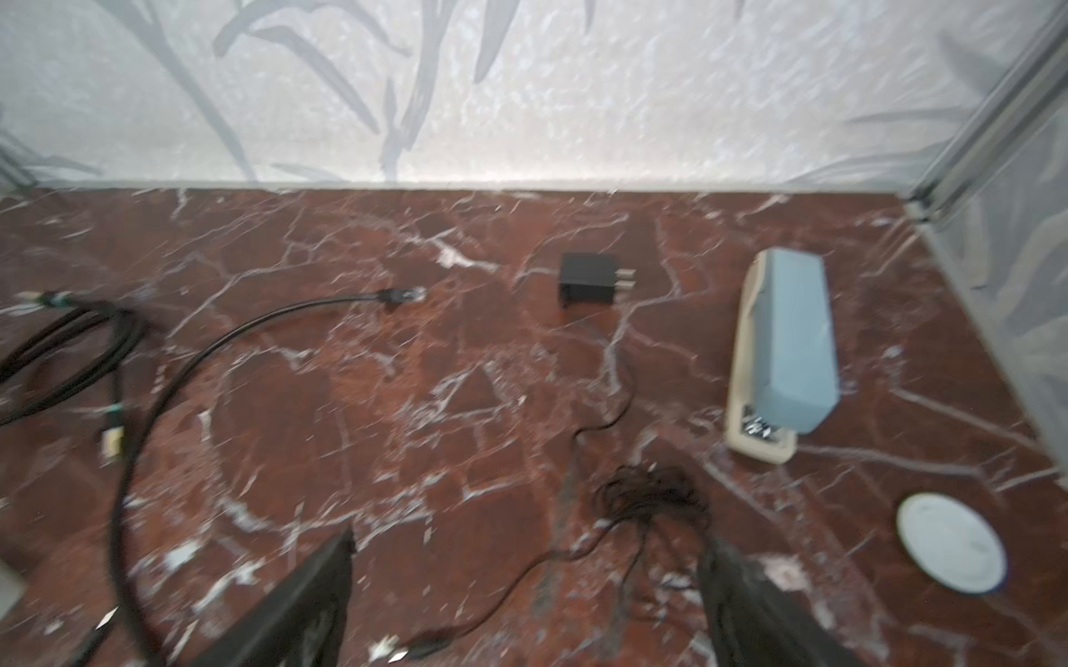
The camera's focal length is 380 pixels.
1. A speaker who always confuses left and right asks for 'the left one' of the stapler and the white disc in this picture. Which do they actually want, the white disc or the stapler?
the white disc
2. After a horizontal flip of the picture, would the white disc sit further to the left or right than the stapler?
left
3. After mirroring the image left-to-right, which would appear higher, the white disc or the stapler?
the stapler
